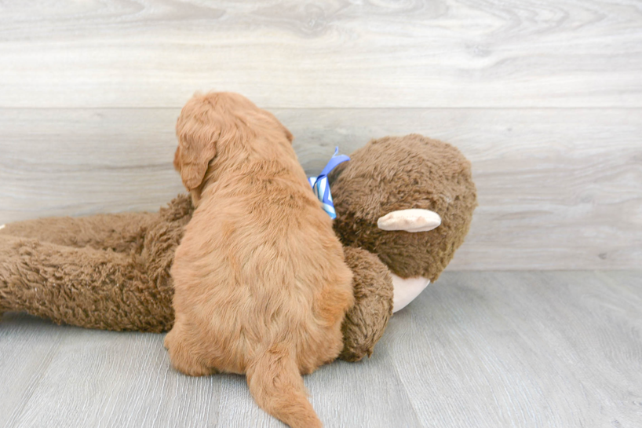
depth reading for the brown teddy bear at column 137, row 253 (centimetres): 78
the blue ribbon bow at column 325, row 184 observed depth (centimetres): 77
